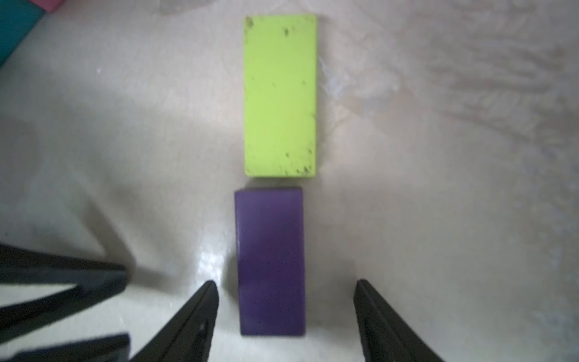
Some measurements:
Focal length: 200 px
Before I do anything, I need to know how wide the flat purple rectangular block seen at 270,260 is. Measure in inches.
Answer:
1.2
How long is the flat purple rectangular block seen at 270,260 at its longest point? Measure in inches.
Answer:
2.4
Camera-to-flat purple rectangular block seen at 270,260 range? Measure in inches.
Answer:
3.5
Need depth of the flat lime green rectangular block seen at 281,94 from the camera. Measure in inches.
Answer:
3.3
